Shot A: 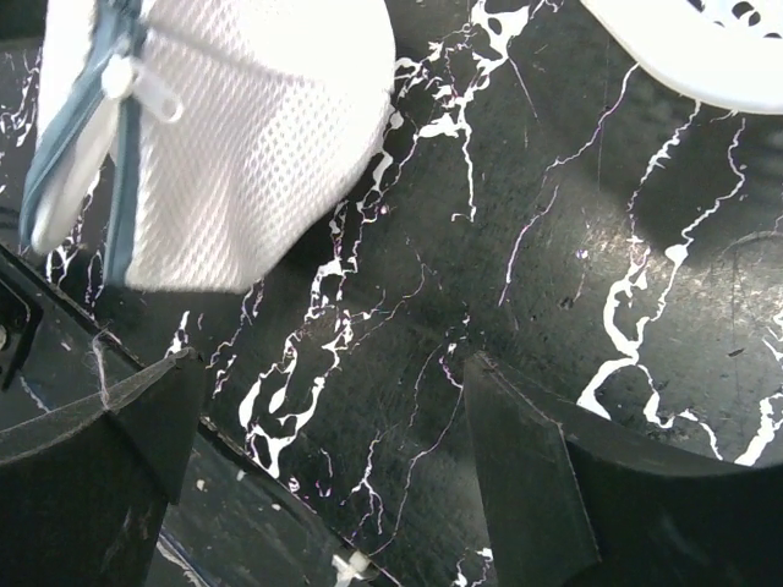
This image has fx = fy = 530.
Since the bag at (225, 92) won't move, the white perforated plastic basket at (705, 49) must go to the left in the image to meet it.
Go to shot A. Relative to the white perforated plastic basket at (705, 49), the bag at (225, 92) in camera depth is farther.
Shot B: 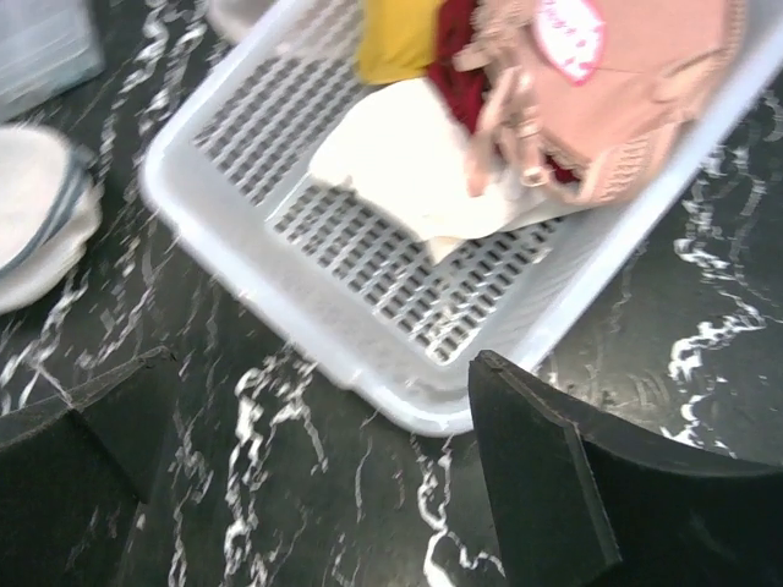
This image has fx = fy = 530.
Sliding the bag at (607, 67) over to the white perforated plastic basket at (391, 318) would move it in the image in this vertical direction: down.
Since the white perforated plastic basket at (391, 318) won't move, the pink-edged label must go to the left in the image to meet it.
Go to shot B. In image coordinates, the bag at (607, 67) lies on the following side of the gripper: right.
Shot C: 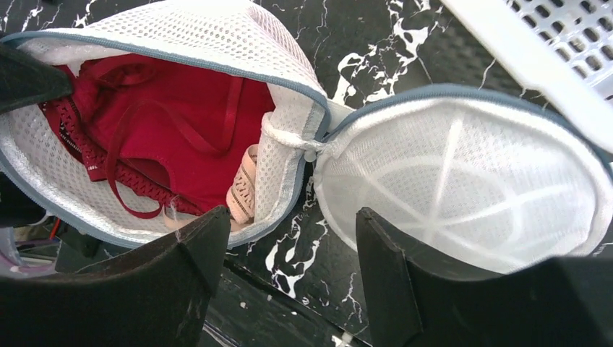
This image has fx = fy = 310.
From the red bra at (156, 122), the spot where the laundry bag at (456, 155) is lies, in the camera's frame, 17 cm right, 3 cm down and 5 cm back.
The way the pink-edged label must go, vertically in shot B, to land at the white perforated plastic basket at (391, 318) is down.
